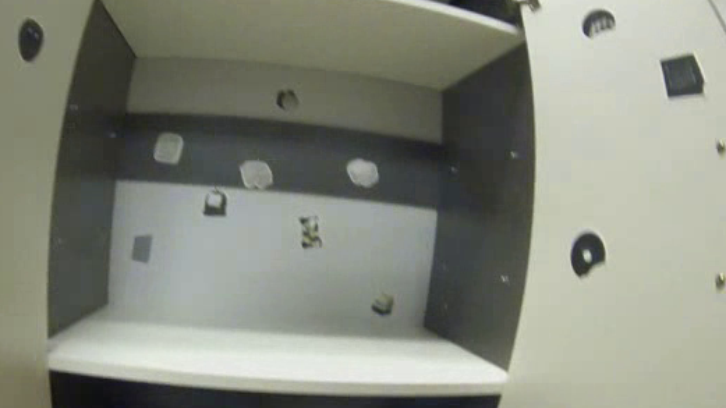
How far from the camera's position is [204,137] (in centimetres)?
59.9

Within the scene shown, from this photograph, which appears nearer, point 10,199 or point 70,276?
point 10,199

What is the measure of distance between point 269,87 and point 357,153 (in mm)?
171

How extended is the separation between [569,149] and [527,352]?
8.56 inches

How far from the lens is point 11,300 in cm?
24.3

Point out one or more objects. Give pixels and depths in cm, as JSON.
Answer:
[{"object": "cabinet", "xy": [282, 201], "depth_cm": 62.3}]

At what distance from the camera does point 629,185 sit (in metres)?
0.308

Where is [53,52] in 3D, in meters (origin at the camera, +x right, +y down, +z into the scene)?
(-0.236, -0.159, 0.285)

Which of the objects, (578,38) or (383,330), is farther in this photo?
(383,330)

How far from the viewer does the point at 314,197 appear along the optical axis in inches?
25.10

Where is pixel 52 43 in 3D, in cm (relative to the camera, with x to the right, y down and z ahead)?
(-23.4, -16.6, 27.9)

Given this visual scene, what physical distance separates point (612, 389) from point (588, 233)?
0.143m

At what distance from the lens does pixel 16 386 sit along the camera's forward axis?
23.4 centimetres

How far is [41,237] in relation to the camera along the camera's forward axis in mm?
296

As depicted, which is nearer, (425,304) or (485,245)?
(485,245)

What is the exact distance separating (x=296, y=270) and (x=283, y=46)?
1.185ft

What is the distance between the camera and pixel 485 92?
1.881ft

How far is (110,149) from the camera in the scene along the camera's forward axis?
519 millimetres
